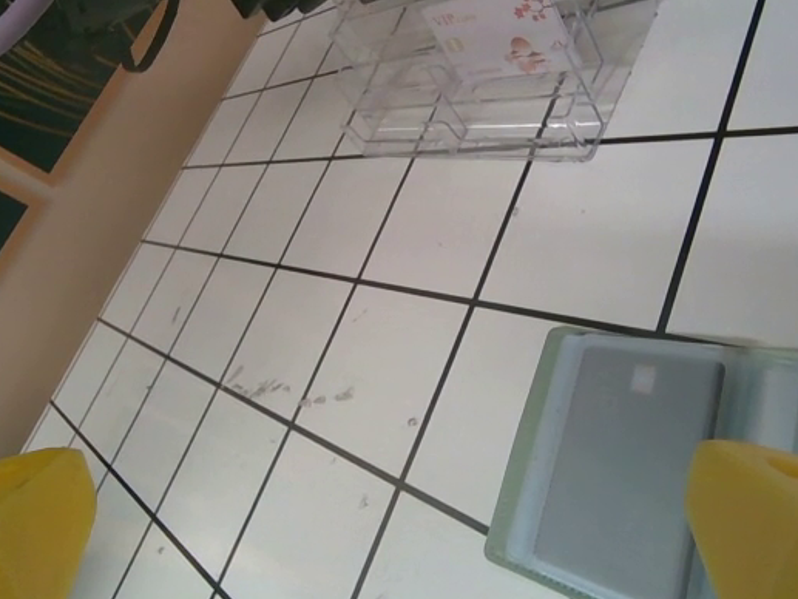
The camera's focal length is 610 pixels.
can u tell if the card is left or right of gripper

right

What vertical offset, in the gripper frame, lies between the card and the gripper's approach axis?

up by 0.033 meters

